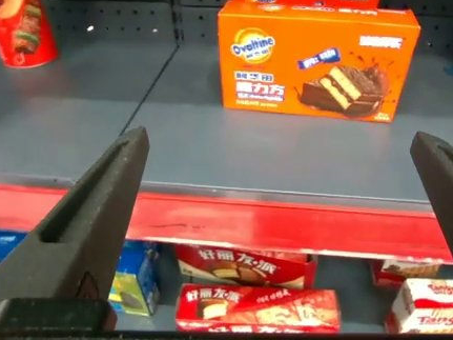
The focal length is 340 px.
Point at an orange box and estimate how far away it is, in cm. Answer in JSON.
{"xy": [316, 60], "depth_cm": 31.9}
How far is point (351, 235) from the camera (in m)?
0.27
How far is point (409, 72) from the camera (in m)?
0.42
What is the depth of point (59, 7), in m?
0.48
